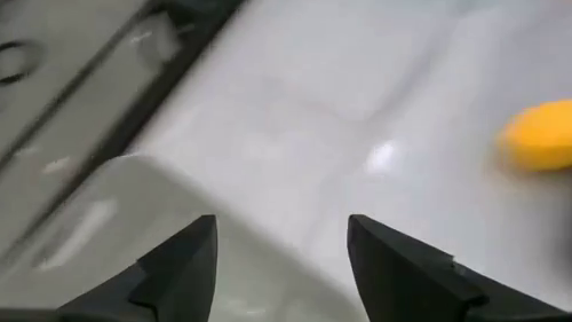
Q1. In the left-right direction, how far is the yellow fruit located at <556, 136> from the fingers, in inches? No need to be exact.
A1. 8 in right

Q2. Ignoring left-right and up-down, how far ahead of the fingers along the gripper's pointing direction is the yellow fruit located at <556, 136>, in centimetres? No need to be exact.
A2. 15 cm

